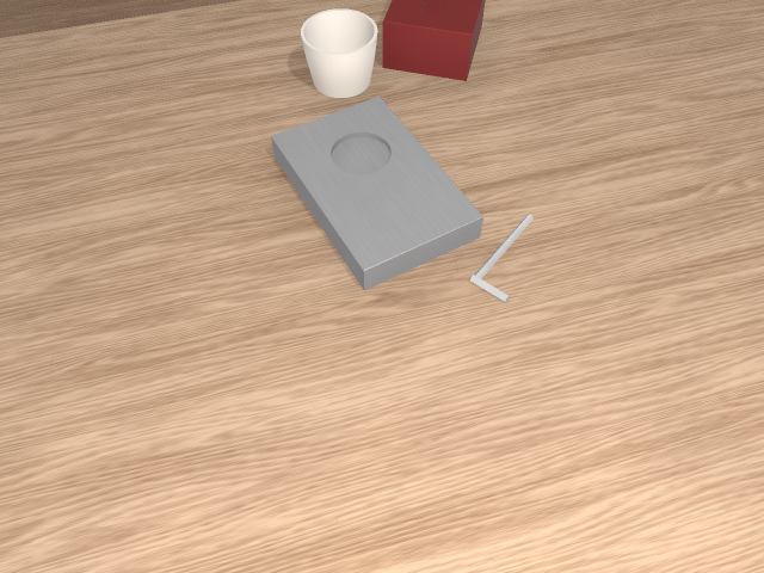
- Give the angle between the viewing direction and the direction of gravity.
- About 35°.
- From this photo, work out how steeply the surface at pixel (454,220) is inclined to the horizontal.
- About 0°.
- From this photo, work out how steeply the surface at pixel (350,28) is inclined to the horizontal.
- About 83°.
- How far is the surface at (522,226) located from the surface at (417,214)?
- About 3.2 inches.
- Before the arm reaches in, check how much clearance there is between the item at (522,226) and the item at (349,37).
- About 7.5 inches.
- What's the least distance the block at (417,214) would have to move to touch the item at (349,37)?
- About 1.2 inches.
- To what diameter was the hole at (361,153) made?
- About 1.8 inches.
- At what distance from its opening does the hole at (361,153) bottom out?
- About 0.2 inches.
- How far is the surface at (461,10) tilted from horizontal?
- About 0°.
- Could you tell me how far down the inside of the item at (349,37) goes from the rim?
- About 1.7 inches.
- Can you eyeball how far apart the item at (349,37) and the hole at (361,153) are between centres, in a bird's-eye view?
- About 4.7 inches.
